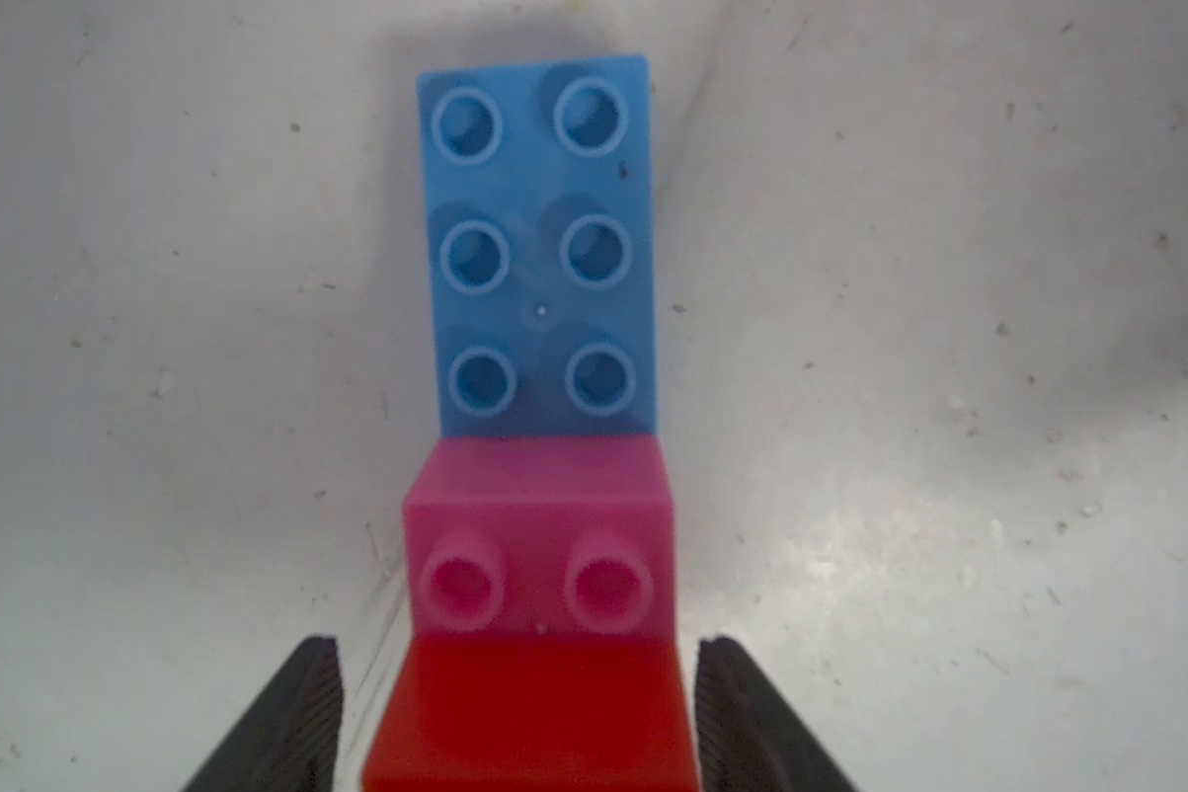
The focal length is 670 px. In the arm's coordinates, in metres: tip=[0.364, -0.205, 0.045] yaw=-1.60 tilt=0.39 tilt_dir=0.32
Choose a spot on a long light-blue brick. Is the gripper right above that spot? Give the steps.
Long light-blue brick: pixel (536, 249)
Where the gripper would land: (526, 676)
Offset right in the picture ≈ 0.001 m
Offset up in the picture ≈ 0.057 m
Picture right, in the arm's axes = (cos(yaw), sin(yaw)) = (cos(-1.60), sin(-1.60)) = (-0.029, -1.000)
Picture up, in the arm's axes = (-sin(yaw), cos(yaw)) = (1.000, -0.029)
Move = offset right * picture right + offset up * picture up = 0.001 * (-0.029, -1.000) + 0.057 * (1.000, -0.029) = (0.057, -0.003) m
Goal = tip + move = (0.364, -0.205) + (0.057, -0.003) = (0.421, -0.208) m
Distance to move = sqrt(0.057^2 + (-0.003)^2) = 0.057 m
Lined up (within 0.02 m)? 0.057 >= 0.02, so no
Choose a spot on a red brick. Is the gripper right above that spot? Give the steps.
Red brick: pixel (531, 753)
Where the gripper would land: (526, 676)
Offset right in the picture ≈ 0.005 m
Offset up in the picture ≈ 0.012 m (as if seen from straight overhead; perspective puts the point's pixel below the landing spot)
Picture right, in the arm's axes = (cos(yaw), sin(yaw)) = (cos(-1.60), sin(-1.60)) = (-0.029, -1.000)
Picture up, in the arm's axes = (-sin(yaw), cos(yaw)) = (1.000, -0.029)
Move = offset right * picture right + offset up * picture up = 0.005 * (-0.029, -1.000) + 0.012 * (1.000, -0.029) = (0.012, -0.005) m
Goal = tip + move = (0.364, -0.205) + (0.012, -0.005) = (0.376, -0.210) m
Distance to move = sqrt(0.012^2 + (-0.005)^2) = 0.013 m
Lined up (within 0.02 m)? 0.013 < 0.02, so yes
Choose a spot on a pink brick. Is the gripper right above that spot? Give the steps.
Pink brick: pixel (536, 537)
Where the gripper would land: (526, 676)
Offset right in the picture ≈ 0.003 m
Offset up in the picture ≈ 0.026 m
Picture right, in the arm's axes = (cos(yaw), sin(yaw)) = (cos(-1.60), sin(-1.60)) = (-0.029, -1.000)
Picture up, in the arm's axes = (-sin(yaw), cos(yaw)) = (1.000, -0.029)
Move = offset right * picture right + offset up * picture up = 0.003 * (-0.029, -1.000) + 0.026 * (1.000, -0.029) = (0.026, -0.004) m
Goal = tip + move = (0.364, -0.205) + (0.026, -0.004) = (0.390, -0.209) m
Distance to move = sqrt(0.026^2 + (-0.004)^2) = 0.026 m
Lined up (within 0.02 m)? 0.026 >= 0.02, so no
